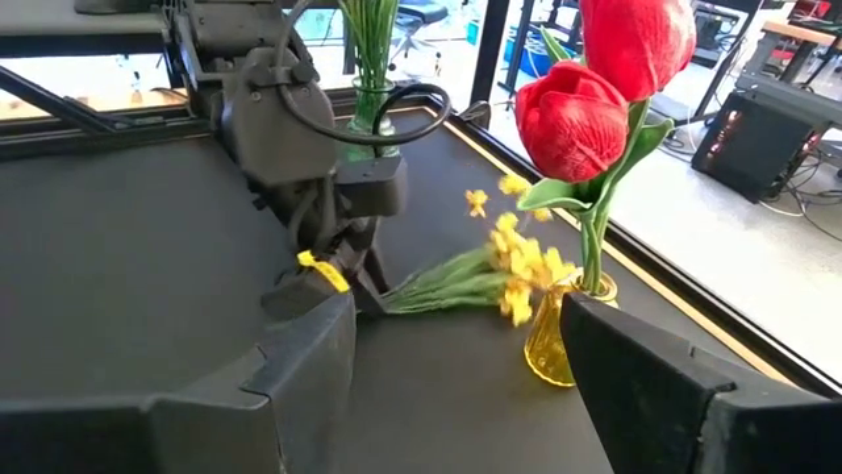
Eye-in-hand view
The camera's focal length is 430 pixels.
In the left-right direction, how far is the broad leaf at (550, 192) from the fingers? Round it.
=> 4 centimeters right.
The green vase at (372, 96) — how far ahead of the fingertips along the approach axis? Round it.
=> 43 centimeters.
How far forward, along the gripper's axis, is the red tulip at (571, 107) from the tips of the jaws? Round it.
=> 4 centimeters.
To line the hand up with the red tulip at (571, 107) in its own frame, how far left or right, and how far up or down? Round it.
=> 3 centimeters right, 5 centimeters up.
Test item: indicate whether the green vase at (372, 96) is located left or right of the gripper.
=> Left.
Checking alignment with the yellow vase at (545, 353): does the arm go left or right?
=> Right.
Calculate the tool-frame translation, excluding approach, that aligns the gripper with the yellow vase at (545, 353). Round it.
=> 8 centimeters right, 16 centimeters down.
